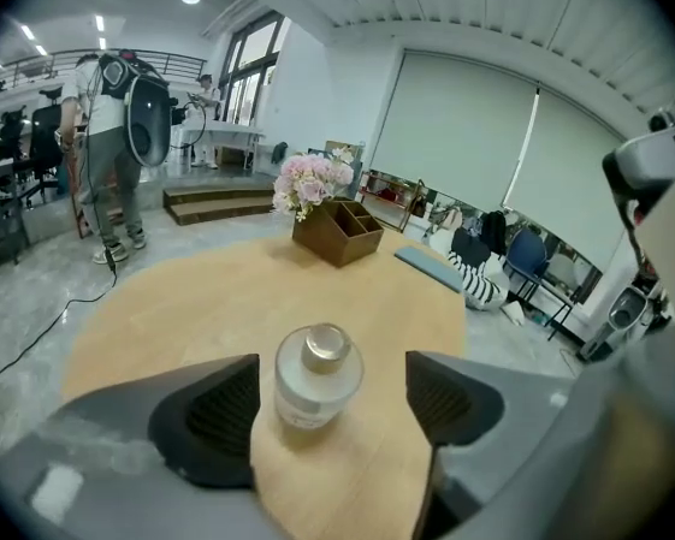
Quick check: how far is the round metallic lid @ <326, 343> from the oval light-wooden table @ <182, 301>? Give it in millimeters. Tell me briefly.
Best guess: 228 millimetres.
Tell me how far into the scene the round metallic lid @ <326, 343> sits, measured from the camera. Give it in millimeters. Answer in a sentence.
It's roughly 105 millimetres from the lens.
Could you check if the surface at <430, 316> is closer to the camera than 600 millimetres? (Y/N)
Y
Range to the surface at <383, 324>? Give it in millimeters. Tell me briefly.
282 millimetres.
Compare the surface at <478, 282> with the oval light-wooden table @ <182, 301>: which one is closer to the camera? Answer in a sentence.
The oval light-wooden table @ <182, 301> is closer.
